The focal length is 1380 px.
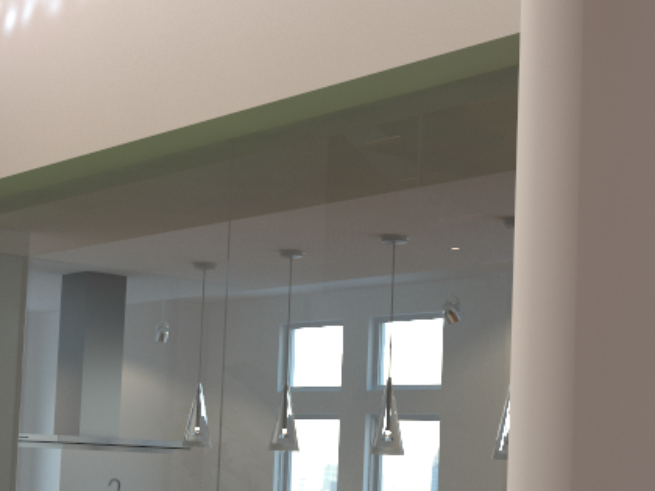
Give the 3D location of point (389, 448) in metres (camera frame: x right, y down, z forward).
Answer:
(0.13, 0.41, 2.83)

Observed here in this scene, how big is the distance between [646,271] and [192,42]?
7.13 ft

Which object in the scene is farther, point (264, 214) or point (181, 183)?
point (181, 183)

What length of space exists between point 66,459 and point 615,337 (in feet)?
8.98

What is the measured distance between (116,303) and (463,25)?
1.44 m

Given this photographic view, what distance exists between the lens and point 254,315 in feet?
10.5

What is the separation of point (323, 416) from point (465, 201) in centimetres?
58

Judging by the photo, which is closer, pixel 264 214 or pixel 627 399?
pixel 627 399

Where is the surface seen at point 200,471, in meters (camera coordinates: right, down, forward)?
(-0.31, 0.54, 3.29)

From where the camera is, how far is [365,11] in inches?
111

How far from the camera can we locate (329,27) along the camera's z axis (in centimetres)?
291

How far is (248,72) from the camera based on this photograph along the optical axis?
3102mm

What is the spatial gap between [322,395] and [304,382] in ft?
0.21

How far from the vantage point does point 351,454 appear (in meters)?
2.91

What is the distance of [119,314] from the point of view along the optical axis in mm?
3651

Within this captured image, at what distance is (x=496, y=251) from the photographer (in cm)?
268

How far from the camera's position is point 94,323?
3.74 meters

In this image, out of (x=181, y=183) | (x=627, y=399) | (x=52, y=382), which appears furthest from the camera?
(x=52, y=382)

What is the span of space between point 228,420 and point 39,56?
4.12 ft

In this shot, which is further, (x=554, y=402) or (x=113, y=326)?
(x=113, y=326)

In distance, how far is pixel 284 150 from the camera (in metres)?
3.21

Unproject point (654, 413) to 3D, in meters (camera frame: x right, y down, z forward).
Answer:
(0.28, 0.15, 1.23)

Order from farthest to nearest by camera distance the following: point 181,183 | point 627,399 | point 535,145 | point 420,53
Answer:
1. point 181,183
2. point 420,53
3. point 535,145
4. point 627,399
